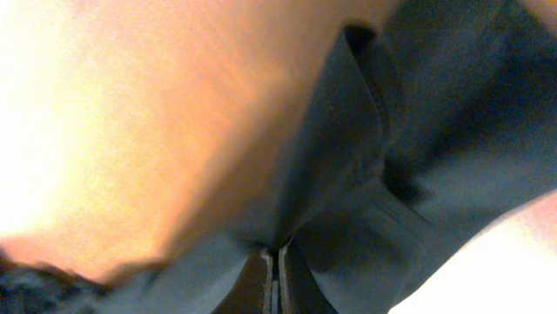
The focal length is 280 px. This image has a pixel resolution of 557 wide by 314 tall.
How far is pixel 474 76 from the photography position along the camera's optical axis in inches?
5.57

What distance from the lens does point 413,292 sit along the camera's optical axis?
0.164 meters

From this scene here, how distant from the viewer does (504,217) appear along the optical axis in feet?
0.457

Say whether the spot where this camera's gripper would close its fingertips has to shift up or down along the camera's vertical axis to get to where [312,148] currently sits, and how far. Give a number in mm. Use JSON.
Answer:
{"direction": "up", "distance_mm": 39}

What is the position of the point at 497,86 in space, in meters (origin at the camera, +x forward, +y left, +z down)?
(0.138, -0.109, -0.034)

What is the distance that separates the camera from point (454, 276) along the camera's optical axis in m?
0.153

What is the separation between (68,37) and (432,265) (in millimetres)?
348

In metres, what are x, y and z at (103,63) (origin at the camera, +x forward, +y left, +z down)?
(0.248, 0.153, -0.082)

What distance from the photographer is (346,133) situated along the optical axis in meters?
0.168

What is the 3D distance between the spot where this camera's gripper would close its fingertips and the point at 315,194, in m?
0.090

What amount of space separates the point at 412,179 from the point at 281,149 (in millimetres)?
80

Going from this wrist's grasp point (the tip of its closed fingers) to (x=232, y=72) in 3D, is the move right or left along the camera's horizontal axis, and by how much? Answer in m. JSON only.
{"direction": "left", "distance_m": 0.029}

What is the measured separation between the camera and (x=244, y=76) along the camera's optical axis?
0.190 m

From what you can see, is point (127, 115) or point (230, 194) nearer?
point (230, 194)

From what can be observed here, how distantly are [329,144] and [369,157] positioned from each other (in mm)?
25

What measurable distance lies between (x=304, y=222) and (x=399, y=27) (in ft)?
0.420

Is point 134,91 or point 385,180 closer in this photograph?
point 385,180

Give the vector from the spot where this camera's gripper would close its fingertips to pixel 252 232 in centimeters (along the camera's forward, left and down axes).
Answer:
(11.0, 1.7, 2.1)

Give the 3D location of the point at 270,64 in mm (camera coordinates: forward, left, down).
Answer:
(180, 4, -58)

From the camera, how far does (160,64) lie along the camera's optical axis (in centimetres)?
21.9

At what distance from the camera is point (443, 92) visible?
5.86 inches

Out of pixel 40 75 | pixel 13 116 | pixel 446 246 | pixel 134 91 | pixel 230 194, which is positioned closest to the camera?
pixel 446 246

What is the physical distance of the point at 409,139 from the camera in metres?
0.159

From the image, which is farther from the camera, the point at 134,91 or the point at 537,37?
the point at 134,91

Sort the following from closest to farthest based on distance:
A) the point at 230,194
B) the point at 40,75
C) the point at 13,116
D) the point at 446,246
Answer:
the point at 446,246 < the point at 230,194 < the point at 40,75 < the point at 13,116

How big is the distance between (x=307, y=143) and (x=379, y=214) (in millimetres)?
61

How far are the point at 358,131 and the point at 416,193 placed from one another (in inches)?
1.87
